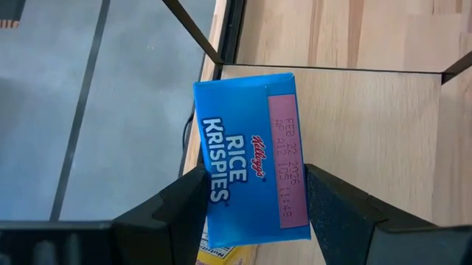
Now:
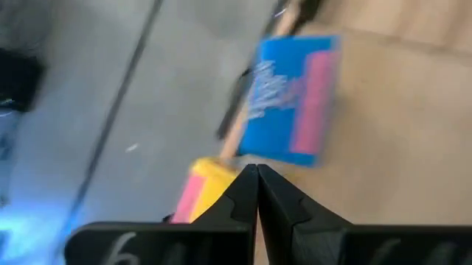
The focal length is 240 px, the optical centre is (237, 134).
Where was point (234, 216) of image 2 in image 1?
on the gripper
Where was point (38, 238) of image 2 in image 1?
out of view
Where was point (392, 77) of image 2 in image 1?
[321, 99]
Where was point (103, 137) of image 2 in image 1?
[55, 219]
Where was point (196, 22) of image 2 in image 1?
[137, 78]
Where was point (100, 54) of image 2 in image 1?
[38, 130]
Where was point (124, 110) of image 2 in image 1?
[75, 183]
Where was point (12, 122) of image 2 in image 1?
out of view
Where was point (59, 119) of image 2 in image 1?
out of view
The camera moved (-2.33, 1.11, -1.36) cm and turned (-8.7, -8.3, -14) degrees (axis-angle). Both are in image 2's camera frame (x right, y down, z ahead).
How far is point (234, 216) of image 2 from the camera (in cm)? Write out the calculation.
In image 1: it moves with the camera, so can't triangulate
Depth ≈ 6.0 cm
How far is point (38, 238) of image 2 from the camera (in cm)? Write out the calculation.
In image 1: out of view, so can't triangulate
Depth ≈ 182.3 cm
